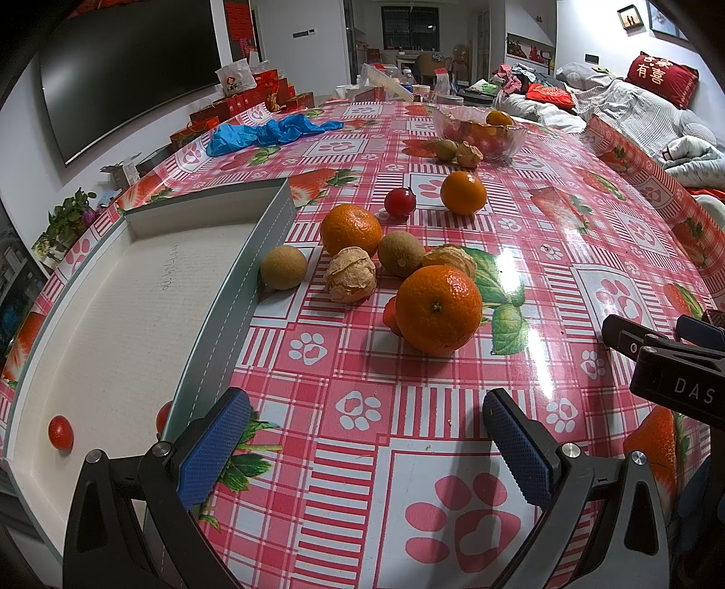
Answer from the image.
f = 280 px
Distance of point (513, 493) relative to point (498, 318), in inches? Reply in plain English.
Measured point to point, point (498, 318) and point (513, 493) are 3.6 inches apart.
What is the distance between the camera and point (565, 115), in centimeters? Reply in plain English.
Point (565, 115) sits 107.4 centimeters from the camera.
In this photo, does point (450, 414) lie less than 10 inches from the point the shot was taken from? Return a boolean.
True
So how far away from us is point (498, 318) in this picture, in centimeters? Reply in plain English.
The z-distance from the camera to point (498, 318) is 14.1 centimeters.
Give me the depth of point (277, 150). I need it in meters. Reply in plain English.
The z-distance from the camera to point (277, 150) is 0.339 meters.
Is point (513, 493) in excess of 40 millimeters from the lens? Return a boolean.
True
